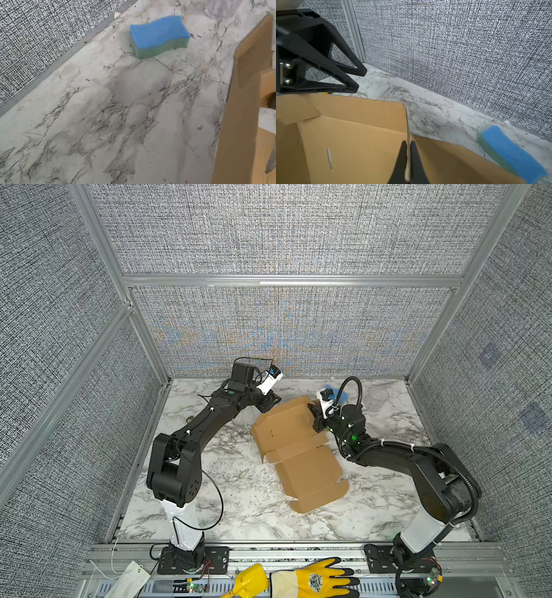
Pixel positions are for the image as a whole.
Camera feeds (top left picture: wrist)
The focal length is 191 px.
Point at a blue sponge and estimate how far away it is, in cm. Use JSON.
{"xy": [160, 35], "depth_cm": 37.3}
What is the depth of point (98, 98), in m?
0.349
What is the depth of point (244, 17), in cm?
43.2
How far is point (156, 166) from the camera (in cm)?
29.3
